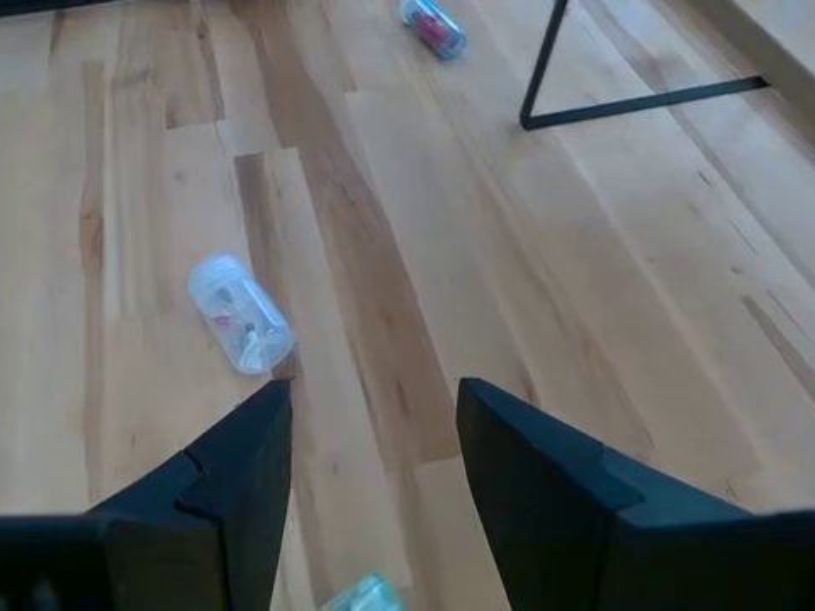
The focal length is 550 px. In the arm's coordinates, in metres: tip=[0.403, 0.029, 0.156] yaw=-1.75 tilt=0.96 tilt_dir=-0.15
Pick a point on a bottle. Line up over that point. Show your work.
Bottle: at (243, 316)
Spot straight below the gripper: (371, 553)
Gap right in the image ≈ -0.063 m
Gap up in the image ≈ 0.114 m
Image right, in the arm's axes = (cos(yaw), sin(yaw)) = (cos(-1.75), sin(-1.75)) = (-0.178, -0.984)
Image up, in the arm's axes = (-sin(yaw), cos(yaw)) = (0.984, -0.178)
Move = gap right * image right + gap up * image up = -0.063 * (-0.178, -0.984) + 0.114 * (0.984, -0.178) = (0.123, 0.042) m
Goal = tip + move = (0.403, 0.029) + (0.123, 0.042) = (0.526, 0.071) m
Distance to move = sqrt(0.123^2 + 0.042^2) = 0.130 m
Lined up before moving (within 0.02 m)? 0.130 >= 0.02, so no
